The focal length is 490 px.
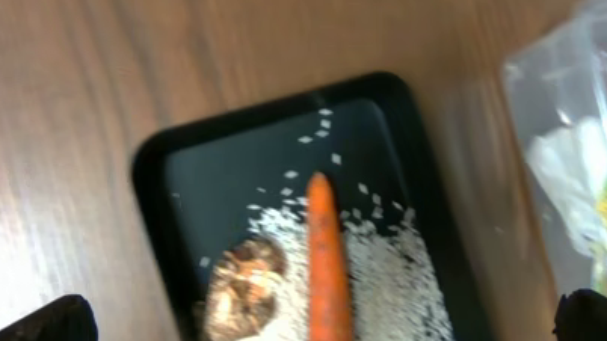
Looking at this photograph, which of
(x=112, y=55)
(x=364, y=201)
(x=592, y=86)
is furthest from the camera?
(x=364, y=201)

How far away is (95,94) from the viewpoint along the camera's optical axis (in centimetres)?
31.7

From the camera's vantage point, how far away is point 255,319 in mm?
304

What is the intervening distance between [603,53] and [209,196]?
35.2cm

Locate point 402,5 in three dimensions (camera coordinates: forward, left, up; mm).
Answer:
(370, -77, 128)

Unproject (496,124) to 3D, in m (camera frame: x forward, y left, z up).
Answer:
(0.382, -0.154, 0.037)

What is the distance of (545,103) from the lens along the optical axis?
1.147ft

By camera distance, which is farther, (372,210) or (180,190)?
(372,210)

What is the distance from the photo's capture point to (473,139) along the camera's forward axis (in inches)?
14.81

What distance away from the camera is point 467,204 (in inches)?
14.60

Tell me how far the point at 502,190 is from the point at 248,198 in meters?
0.198

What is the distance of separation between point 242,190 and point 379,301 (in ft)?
0.405

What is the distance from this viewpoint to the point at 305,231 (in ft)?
1.109

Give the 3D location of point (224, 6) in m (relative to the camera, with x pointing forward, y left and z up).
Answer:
(0.339, 0.055, 0.114)

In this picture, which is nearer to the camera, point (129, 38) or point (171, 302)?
point (171, 302)

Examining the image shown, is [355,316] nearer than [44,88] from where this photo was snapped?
No

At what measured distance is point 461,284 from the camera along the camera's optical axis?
1.123 ft

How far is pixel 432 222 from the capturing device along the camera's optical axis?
0.351m

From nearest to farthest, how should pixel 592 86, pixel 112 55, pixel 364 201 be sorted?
pixel 592 86 < pixel 112 55 < pixel 364 201

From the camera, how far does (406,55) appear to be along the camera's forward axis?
36.8 cm

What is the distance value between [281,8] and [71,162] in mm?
174

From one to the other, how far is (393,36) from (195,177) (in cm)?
18.0

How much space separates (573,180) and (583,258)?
0.058 m
